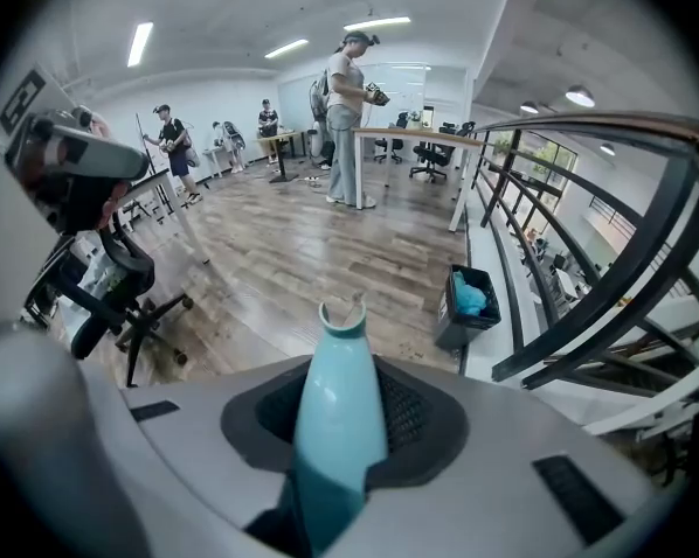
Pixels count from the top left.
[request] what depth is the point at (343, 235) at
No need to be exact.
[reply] about 139 centimetres
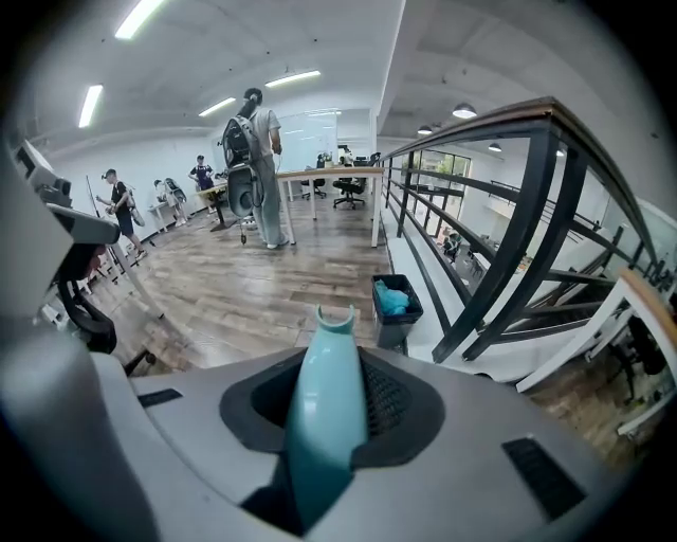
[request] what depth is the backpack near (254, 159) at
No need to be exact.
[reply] about 118 centimetres
